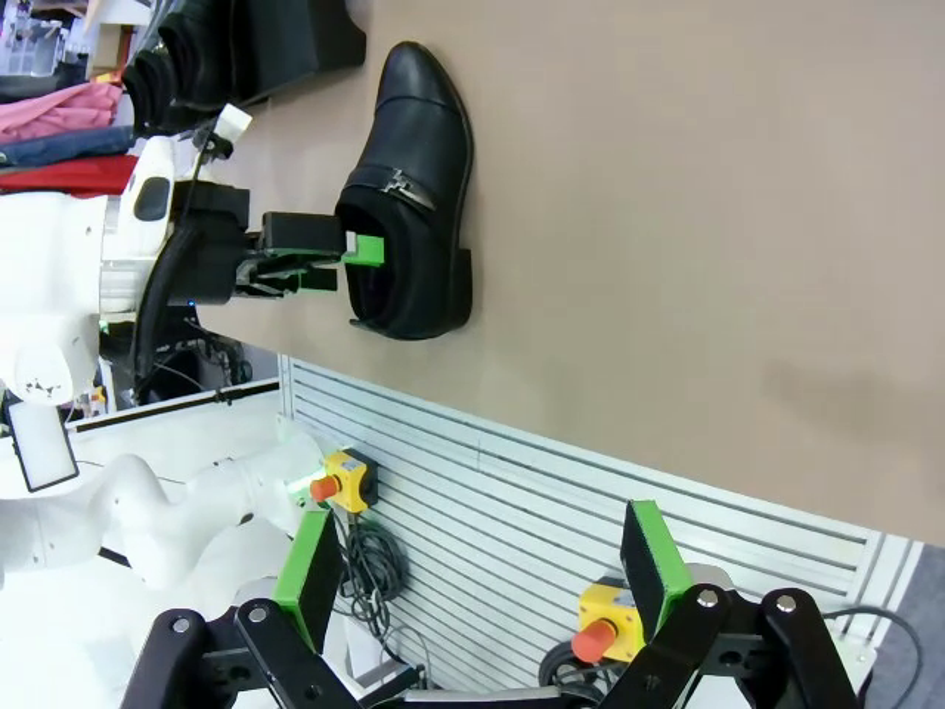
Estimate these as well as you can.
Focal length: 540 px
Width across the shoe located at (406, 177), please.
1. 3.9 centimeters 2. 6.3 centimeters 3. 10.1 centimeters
3
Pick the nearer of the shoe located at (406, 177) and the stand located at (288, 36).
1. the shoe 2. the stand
1
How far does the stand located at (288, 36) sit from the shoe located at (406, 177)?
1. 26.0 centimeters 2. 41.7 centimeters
1
